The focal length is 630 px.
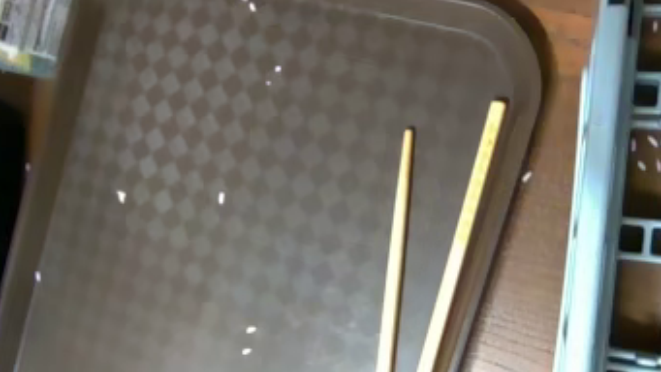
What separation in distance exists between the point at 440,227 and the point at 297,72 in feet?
0.400

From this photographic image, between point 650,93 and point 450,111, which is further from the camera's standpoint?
point 450,111

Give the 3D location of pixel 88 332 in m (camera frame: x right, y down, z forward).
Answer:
(-0.156, 0.095, 0.413)

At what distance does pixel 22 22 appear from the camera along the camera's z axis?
1.283ft

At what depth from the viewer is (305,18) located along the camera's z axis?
1.199 feet

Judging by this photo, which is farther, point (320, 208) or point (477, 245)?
point (320, 208)

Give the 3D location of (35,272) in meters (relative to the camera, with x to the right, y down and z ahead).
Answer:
(-0.198, 0.058, 0.432)

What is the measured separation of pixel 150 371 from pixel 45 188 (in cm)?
14.2

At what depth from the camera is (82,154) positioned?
16.68 inches

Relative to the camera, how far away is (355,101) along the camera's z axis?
35.0cm

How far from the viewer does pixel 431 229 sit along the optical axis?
12.89 inches

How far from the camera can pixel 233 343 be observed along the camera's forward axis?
1.214 ft

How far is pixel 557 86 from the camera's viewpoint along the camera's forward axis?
1.016ft

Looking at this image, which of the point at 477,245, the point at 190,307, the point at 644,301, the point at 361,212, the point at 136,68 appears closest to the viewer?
the point at 644,301

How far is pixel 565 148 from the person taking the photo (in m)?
0.306

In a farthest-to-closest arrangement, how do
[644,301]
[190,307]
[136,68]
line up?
1. [136,68]
2. [190,307]
3. [644,301]

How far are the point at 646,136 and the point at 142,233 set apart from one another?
29.4 cm

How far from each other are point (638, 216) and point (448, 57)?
0.124 metres

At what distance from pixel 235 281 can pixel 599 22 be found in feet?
0.805

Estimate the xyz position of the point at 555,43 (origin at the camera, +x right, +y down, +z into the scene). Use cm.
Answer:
(11.3, -7.1, 31.2)

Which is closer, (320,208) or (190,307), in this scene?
(320,208)

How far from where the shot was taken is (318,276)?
1.152 feet

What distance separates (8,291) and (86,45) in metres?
0.172
